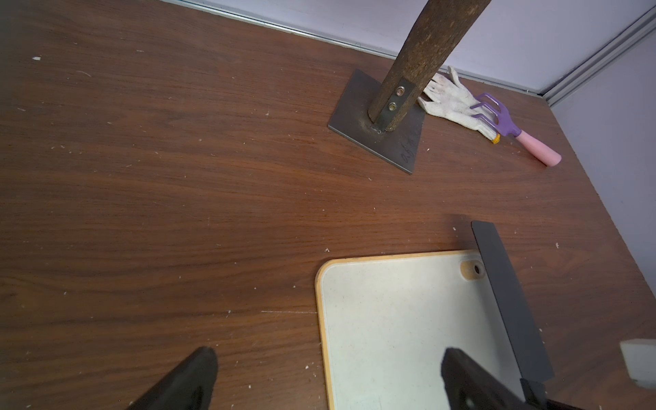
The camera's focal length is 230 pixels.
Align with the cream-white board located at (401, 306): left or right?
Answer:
From what I can see, right.
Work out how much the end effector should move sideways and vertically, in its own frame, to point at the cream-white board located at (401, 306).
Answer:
The gripper should go 8.4 centimeters to the right and 11.4 centimeters down.
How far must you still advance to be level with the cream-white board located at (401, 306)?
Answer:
12.8 centimeters.
